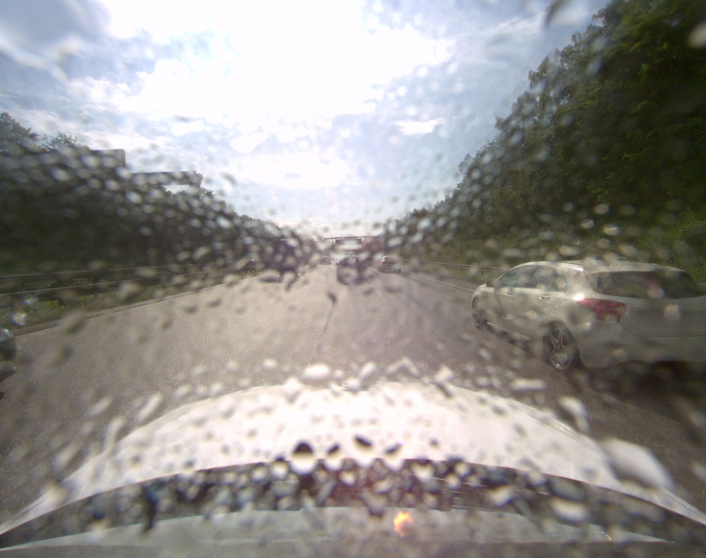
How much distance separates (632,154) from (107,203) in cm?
2937

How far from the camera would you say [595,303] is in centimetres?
383

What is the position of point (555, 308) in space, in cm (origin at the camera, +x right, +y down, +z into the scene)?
(261, 36, 446)

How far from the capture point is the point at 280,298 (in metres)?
12.5

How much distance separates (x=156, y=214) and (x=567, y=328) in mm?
63006

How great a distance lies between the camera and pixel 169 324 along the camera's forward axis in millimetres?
7686

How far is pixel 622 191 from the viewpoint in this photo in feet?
58.8

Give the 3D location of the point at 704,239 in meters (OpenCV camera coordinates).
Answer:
(12.33, -1.38, 12.08)

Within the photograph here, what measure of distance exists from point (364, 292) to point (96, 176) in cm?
1827

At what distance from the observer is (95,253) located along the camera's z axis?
4562 cm

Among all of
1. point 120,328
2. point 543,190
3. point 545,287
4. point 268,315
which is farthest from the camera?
point 543,190

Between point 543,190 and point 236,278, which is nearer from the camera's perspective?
point 236,278

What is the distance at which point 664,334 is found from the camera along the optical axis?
334 cm

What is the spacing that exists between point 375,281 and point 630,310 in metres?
16.3

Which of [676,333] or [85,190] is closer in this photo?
[676,333]

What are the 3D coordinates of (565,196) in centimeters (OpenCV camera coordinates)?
(1439, -555, 2288)

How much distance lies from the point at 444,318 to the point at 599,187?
1870 centimetres

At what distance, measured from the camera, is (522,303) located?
5.31 metres

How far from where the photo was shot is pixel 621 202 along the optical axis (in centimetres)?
1921

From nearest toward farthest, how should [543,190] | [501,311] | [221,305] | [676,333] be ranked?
[676,333] < [501,311] < [221,305] < [543,190]

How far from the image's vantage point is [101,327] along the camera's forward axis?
7510 mm

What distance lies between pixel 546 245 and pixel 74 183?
30.6 metres

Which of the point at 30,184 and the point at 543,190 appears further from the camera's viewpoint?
the point at 543,190
